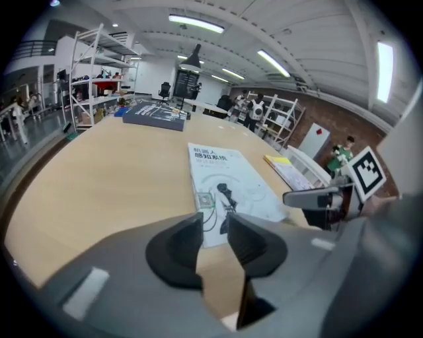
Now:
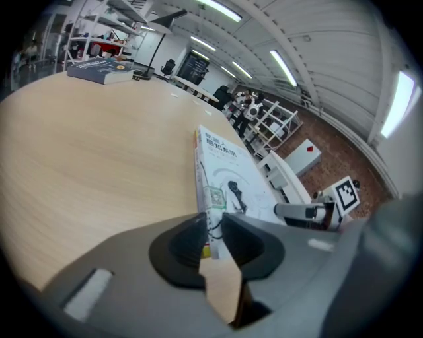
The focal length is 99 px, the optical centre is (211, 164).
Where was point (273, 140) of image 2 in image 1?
[282, 133]
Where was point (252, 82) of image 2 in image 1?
[245, 81]
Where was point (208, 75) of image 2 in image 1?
[202, 87]
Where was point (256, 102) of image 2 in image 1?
[257, 102]
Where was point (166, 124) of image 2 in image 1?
[251, 157]
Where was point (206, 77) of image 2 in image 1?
[201, 89]
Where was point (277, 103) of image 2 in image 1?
[276, 96]
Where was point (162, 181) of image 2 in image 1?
[280, 186]
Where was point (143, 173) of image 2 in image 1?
[274, 186]
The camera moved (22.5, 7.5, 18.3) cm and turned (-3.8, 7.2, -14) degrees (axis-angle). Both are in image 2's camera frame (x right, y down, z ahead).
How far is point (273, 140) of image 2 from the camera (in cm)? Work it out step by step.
Same point in image 1: (282, 133)
Lens distortion: too large to triangulate
Estimated depth ~ 325.9 cm
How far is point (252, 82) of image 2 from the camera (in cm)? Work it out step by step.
Same point in image 1: (245, 81)
Lens distortion: too large to triangulate
Estimated depth ~ 457.2 cm
